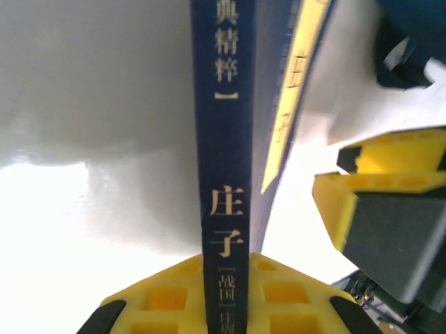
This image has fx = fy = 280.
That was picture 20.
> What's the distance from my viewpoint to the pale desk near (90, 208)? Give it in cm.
It's roughly 12 cm from the lens.
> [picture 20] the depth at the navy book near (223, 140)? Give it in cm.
Somewhere near 4 cm.
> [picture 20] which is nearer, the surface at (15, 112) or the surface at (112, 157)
The nearer one is the surface at (15, 112).
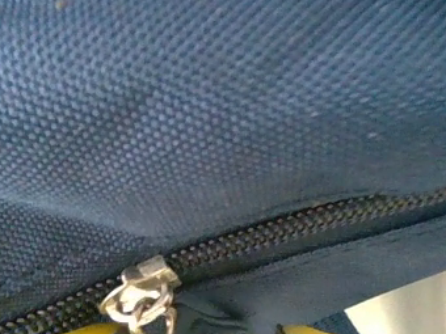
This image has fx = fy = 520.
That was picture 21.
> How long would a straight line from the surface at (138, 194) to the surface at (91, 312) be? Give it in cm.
Close to 3 cm.
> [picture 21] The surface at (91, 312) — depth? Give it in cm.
8 cm or so.
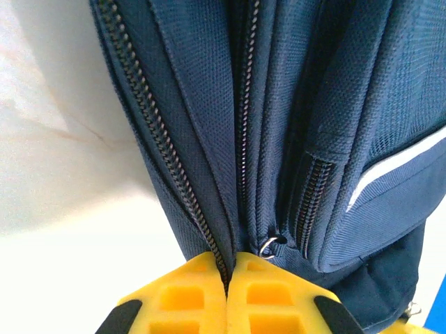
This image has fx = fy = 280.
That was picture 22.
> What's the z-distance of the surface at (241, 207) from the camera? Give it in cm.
The depth is 9 cm.
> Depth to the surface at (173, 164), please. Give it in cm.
Approximately 6 cm.
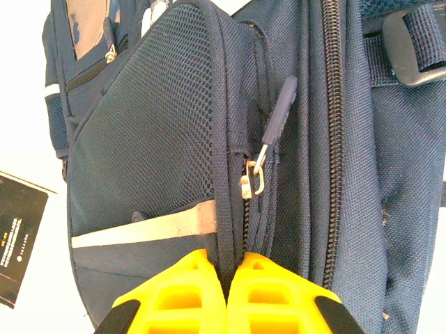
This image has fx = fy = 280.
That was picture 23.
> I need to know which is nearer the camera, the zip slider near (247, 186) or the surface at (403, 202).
The zip slider near (247, 186) is in front.
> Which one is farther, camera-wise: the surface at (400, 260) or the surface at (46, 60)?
The surface at (46, 60).
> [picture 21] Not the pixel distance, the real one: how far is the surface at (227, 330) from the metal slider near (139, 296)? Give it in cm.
Around 3 cm.
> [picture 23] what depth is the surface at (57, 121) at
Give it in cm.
Around 33 cm.
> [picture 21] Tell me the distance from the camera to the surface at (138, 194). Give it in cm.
Around 6 cm.
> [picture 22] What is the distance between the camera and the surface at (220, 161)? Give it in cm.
Depth: 7 cm.
